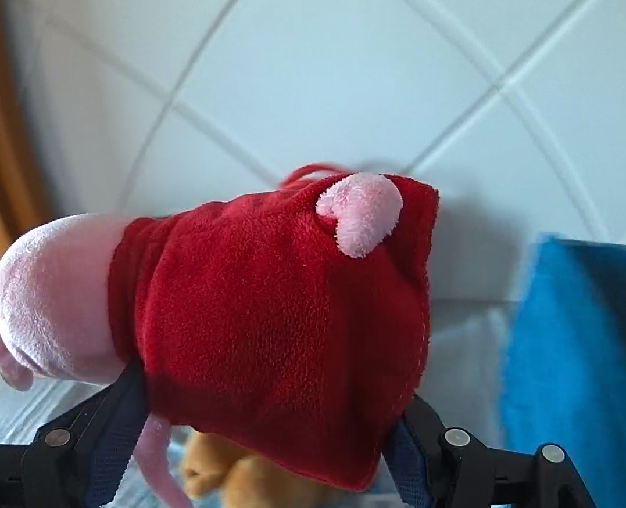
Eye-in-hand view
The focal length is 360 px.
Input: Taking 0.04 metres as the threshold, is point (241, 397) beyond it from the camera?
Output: Yes.
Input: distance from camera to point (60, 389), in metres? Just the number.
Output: 0.544
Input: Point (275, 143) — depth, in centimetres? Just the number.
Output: 63.3
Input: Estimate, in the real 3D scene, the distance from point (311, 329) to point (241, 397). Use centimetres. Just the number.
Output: 2.8
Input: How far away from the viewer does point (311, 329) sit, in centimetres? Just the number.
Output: 8.7
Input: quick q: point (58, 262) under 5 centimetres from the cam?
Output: No.
